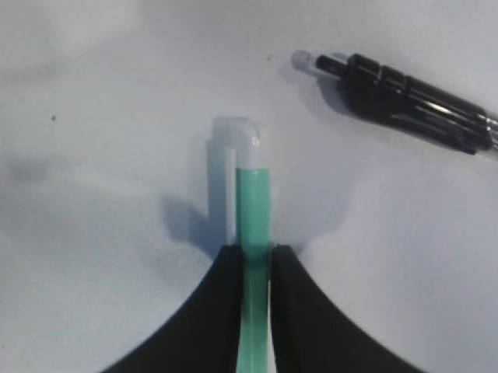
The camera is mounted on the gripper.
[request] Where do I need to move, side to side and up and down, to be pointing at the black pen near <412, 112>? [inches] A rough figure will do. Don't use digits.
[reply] right: two inches; up: two inches
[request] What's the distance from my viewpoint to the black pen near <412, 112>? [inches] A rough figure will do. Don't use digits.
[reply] four inches
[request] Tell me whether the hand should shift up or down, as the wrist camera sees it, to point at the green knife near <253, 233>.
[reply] up
